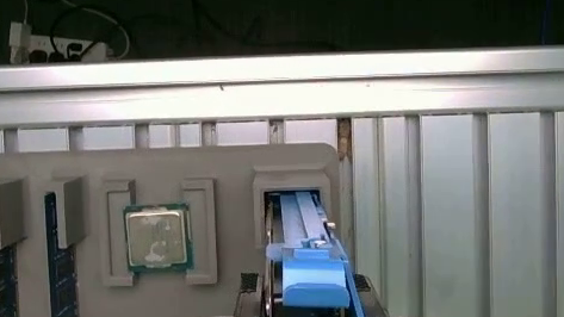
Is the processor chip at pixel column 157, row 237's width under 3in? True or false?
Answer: true
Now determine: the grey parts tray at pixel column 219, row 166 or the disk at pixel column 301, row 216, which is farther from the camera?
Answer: the grey parts tray
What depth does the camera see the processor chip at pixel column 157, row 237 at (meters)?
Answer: 0.262m
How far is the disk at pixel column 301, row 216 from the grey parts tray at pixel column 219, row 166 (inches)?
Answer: 3.6in
